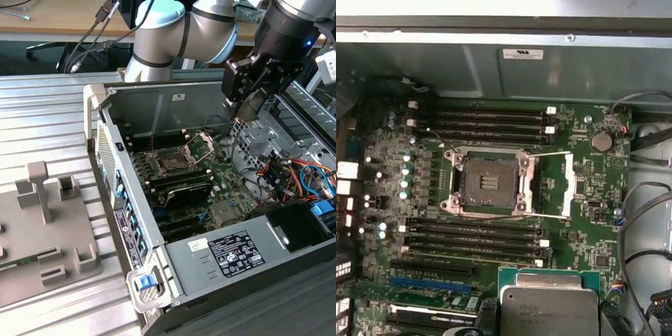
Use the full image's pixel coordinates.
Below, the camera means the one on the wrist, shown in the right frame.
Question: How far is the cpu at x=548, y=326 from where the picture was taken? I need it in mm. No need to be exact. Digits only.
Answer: 143

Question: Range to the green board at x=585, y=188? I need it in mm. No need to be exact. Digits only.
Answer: 355

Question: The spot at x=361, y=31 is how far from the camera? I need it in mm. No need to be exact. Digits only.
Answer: 230

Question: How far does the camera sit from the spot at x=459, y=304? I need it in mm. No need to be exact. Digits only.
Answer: 297

